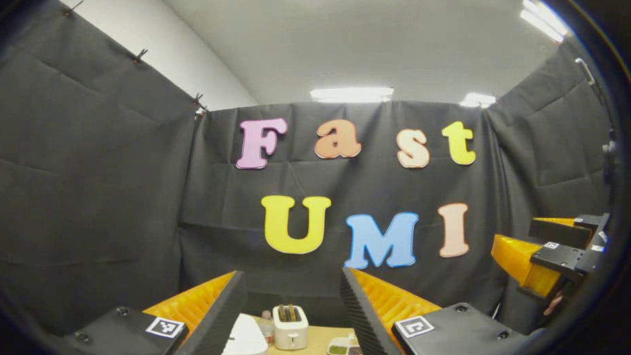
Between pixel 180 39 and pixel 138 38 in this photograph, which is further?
pixel 180 39

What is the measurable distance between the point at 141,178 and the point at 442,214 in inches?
63.61

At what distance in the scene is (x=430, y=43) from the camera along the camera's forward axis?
1869mm

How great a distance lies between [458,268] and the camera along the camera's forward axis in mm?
888

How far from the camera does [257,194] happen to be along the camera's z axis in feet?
4.02

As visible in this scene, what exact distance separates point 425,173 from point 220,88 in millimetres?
2843

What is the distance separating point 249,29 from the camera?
6.734ft

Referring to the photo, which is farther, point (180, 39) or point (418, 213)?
point (180, 39)

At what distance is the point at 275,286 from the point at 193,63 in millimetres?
2798

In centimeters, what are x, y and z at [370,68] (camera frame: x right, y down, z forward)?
(80.1, -170.8, 262.7)

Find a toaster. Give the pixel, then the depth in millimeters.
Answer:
(290, 326), 704 millimeters

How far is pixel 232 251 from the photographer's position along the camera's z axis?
112.0cm

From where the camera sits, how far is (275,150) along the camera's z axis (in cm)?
130.2

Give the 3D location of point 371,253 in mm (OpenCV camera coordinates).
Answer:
(296, 441, 1041)

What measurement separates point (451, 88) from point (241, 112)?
301.5cm

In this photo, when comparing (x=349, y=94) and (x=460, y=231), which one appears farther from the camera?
(x=349, y=94)

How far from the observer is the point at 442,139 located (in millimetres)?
1114

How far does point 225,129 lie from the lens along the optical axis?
1.40 meters

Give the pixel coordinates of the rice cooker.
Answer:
(239, 348)
